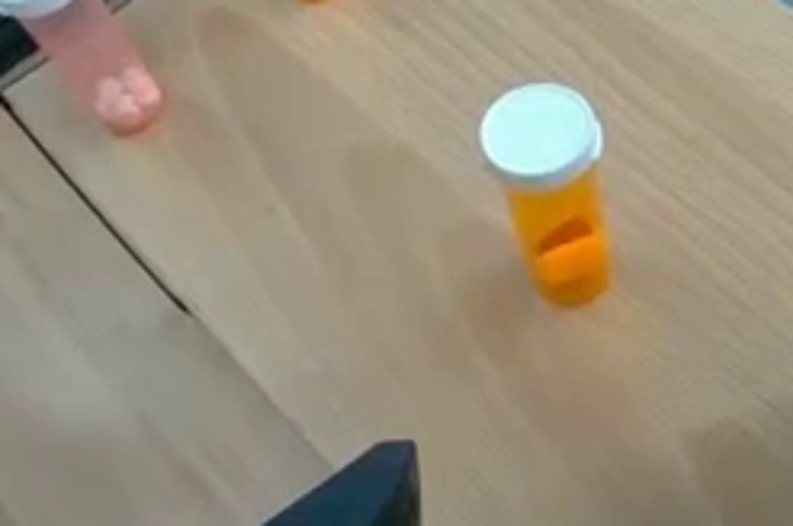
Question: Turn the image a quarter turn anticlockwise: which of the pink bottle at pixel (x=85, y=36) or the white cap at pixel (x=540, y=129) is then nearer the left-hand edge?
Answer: the pink bottle

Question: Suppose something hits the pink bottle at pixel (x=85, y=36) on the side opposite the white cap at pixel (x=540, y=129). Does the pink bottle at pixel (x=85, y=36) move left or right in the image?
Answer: right

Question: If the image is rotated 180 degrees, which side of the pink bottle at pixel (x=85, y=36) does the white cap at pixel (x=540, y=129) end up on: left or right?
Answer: left

